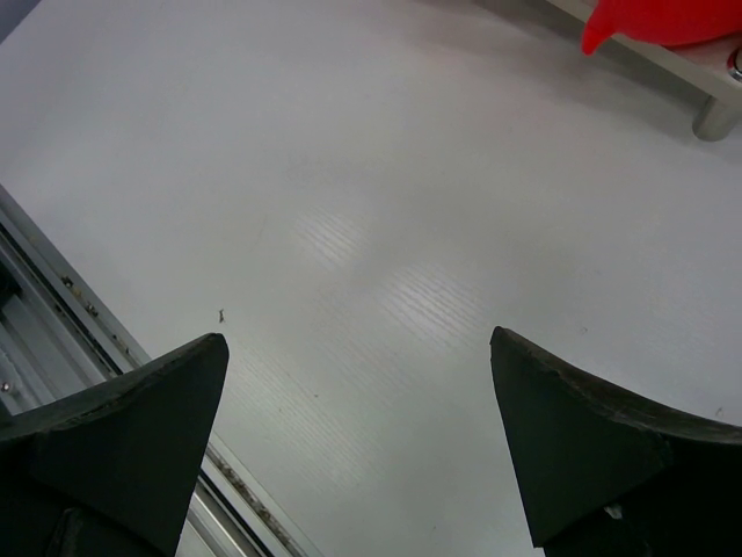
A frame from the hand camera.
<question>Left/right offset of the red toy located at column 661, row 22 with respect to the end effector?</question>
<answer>Just about 18.3 cm right.</answer>
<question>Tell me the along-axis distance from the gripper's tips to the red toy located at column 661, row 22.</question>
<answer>21.8 cm in the pointing direction.</answer>
